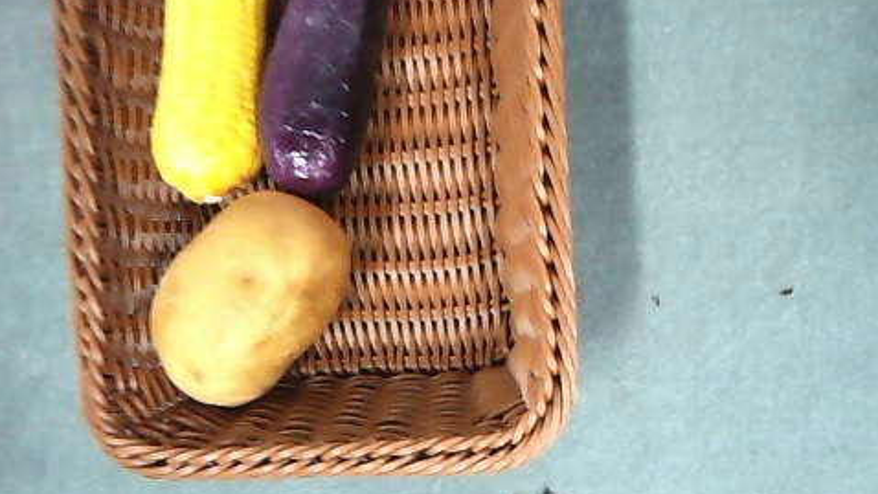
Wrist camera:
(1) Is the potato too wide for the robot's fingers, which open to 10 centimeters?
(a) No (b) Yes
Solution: (a) No
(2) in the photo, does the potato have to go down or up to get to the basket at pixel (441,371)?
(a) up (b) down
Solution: (b) down
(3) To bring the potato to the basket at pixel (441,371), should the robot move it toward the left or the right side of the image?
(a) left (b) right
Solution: (b) right
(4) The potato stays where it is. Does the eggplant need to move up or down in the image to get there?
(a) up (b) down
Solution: (b) down
